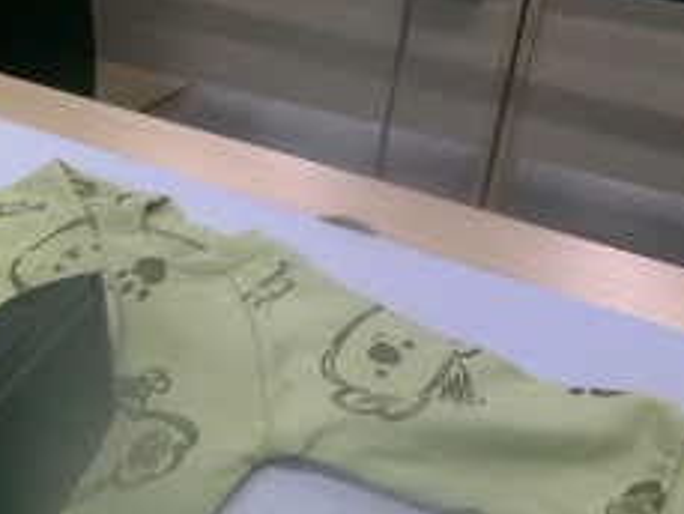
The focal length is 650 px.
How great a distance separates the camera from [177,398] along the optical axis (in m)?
0.27

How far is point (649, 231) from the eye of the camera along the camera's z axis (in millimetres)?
1557

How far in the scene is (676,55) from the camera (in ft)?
3.98

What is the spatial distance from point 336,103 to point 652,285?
122.7 centimetres

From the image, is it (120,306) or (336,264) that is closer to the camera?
(120,306)

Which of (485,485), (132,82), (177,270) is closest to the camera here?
(485,485)

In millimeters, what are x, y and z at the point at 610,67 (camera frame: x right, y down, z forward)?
(541, -381, 1284)

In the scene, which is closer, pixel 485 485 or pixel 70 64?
pixel 485 485

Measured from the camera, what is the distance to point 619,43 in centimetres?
125.7

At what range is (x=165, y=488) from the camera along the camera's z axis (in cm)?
23.1

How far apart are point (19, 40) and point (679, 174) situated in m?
1.36

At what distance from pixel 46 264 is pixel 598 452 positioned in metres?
0.27

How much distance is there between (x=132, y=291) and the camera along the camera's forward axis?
1.033ft

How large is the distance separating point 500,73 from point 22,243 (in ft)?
4.01

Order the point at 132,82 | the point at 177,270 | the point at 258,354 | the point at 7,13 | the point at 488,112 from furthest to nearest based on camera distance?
the point at 132,82 → the point at 488,112 → the point at 7,13 → the point at 177,270 → the point at 258,354

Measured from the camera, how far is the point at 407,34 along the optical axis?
139.6 centimetres

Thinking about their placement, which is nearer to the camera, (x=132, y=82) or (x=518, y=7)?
(x=518, y=7)

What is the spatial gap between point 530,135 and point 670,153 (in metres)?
0.29

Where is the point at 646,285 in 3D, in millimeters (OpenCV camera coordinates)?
(189, 18, 397)

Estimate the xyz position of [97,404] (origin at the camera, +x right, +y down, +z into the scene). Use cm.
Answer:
(-3.2, 1.9, 8.5)

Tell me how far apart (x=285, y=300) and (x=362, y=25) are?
1.23m

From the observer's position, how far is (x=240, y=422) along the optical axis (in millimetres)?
258

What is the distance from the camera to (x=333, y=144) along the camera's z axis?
1.82m
